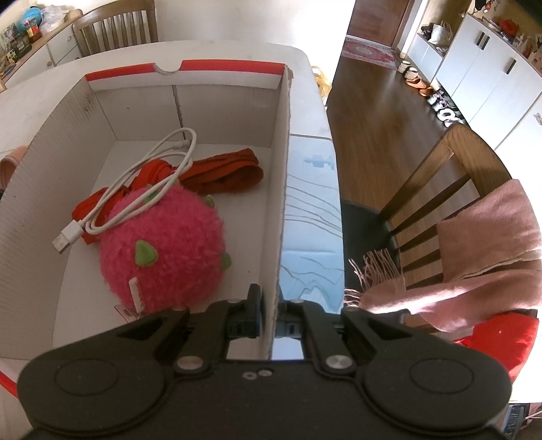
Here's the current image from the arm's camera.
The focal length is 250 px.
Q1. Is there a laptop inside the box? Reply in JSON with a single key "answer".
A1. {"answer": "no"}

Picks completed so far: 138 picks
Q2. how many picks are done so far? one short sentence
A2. 138 picks are done so far.

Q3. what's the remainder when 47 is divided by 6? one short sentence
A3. The remainder is 5.

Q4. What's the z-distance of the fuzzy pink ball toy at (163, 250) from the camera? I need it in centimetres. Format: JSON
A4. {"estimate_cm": 13.7}

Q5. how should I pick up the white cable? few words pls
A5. Grip the bundle gently, don't yank

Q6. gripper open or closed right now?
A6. Looks closed

